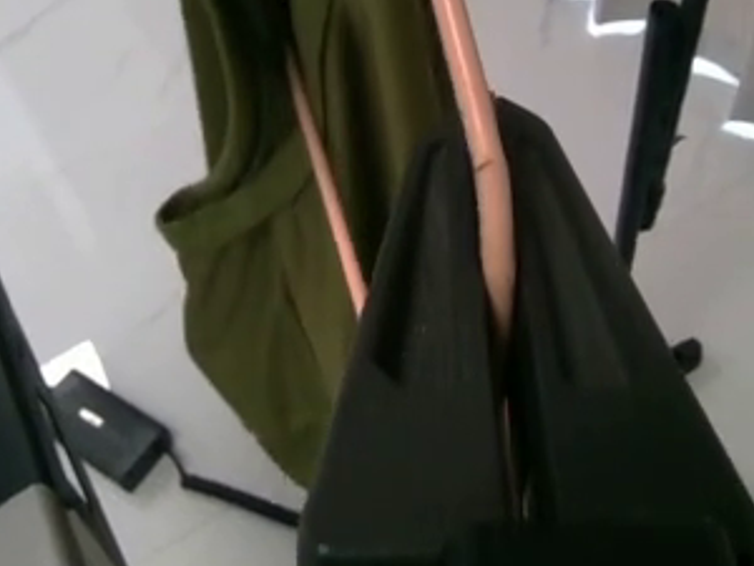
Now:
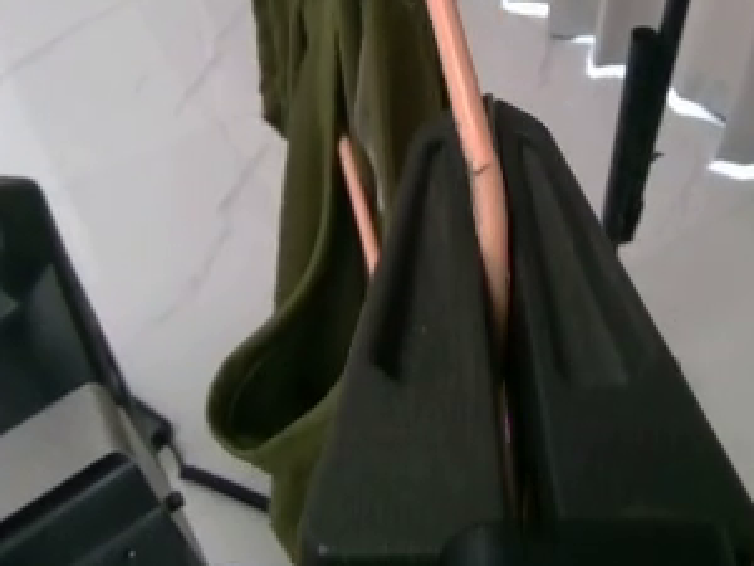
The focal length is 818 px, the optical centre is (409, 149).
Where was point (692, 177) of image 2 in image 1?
[706, 139]
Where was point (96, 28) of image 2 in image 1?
[73, 7]
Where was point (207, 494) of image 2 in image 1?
[210, 503]
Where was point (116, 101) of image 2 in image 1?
[97, 85]
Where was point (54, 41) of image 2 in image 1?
[28, 23]
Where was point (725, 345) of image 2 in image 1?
[747, 319]
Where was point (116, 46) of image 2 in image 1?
[95, 25]
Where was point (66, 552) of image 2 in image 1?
out of view
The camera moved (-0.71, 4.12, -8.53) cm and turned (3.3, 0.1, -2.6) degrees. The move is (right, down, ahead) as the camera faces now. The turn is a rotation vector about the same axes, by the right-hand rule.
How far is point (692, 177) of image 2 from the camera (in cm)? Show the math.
In image 1: (706, 139)
Lens distortion: small
Without the rotation = (706, 139) rotated by (-3.3, -0.1, 2.6) degrees = (704, 200)
Disparity in y = 200 - 177 = 23 px
Pixels from centre = 200 - 149 = 51 px
Depth = (focal length * move down - pixels from centre * move ahead) / disparity = (818 * 4.12 - 51 * (-8.53)) / 23 = (3370.16 - (-435.03)) / 23 = 3805.19 / 23 = 165.4 cm
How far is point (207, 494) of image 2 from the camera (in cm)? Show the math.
In image 1: (210, 503)
Lens distortion: small
Without the rotation = (210, 503) rotated by (-3.3, -0.1, 2.6) degrees = (186, 551)
Disparity in y = 551 - 494 = 57 px
Pixels from centre = 551 - 149 = 402 px
Depth = (focal length * move down - pixels from centre * move ahead) / disparity = (818 * 4.12 - 402 * (-8.53)) / 57 = (3370.16 - (-3429.06)) / 57 = 6799.22 / 57 = 119.3 cm
